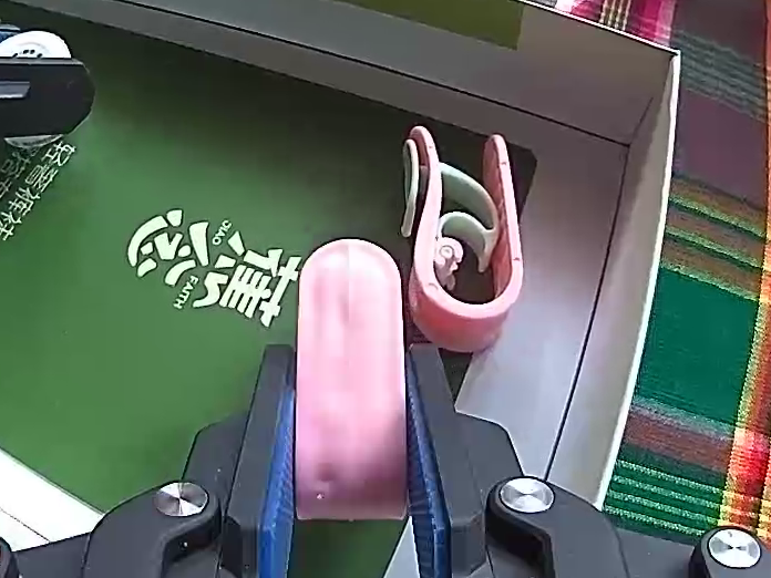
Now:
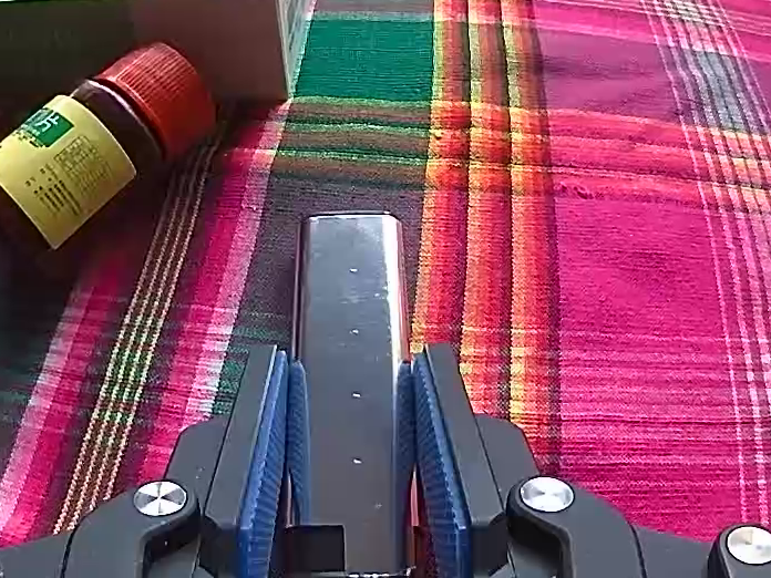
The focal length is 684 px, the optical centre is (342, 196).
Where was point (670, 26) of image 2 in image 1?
out of view
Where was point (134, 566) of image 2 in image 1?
on the gripper
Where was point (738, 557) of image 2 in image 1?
on the gripper
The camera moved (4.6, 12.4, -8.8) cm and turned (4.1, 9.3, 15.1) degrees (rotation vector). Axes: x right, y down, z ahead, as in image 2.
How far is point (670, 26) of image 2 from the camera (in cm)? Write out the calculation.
Same point in image 1: out of view, so can't triangulate
Depth by eye ≈ 19.7 cm
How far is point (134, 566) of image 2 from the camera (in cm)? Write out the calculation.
Same point in image 1: it moves with the camera, so can't triangulate
Depth by eye ≈ 6.6 cm
